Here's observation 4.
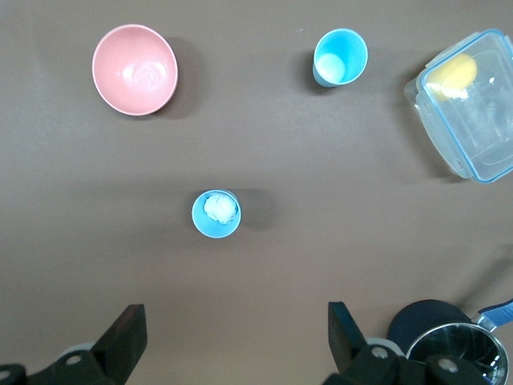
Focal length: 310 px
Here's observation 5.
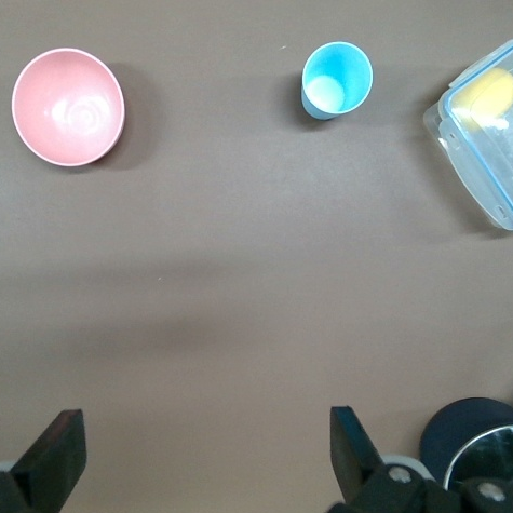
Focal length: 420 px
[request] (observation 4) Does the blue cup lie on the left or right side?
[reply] Right
